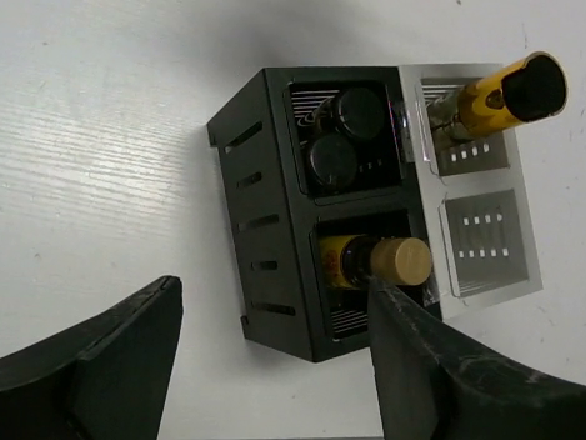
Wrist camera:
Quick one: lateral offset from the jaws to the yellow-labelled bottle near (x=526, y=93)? 15.4 cm right
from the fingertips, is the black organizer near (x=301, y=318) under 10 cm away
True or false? false
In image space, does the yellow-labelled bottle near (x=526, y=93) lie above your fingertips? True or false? true
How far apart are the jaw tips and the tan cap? approx. 15.1 cm
